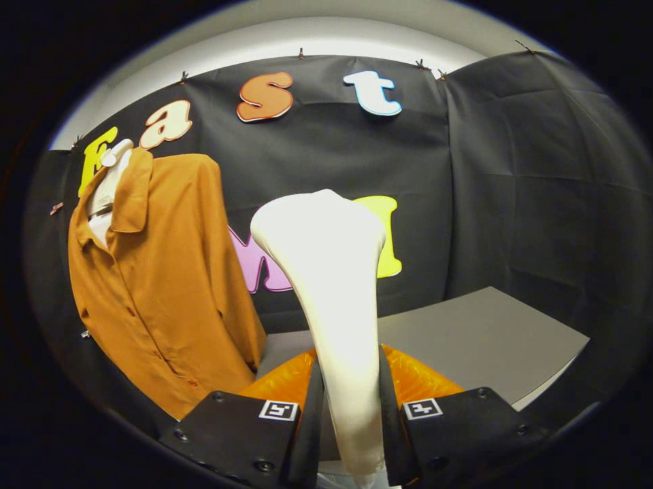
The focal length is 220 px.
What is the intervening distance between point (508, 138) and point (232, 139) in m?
0.996

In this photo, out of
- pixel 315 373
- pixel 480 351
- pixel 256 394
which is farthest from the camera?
pixel 480 351

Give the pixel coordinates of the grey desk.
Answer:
(490, 333)

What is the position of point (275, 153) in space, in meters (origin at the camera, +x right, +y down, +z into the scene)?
(-0.175, -0.342, 0.661)

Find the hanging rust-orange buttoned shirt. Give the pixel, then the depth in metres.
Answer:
[163, 292], 0.244 metres

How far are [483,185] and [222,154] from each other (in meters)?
0.963

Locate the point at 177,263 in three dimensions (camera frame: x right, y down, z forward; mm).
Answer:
(-200, 26, 247)

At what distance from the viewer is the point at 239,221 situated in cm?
67.6

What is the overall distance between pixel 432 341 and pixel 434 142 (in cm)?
86.3

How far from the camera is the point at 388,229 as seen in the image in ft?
2.540

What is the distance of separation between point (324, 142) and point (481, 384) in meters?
0.812

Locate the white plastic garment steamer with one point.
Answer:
[326, 299]

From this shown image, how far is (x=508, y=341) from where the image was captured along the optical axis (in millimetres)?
224

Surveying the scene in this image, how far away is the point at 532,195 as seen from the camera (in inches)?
19.75

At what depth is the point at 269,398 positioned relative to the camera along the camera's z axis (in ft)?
0.235

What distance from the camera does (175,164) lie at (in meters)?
0.251

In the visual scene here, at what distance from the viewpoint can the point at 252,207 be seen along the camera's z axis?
0.677m

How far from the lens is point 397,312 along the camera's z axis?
0.843m

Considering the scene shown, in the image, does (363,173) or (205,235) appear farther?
(363,173)
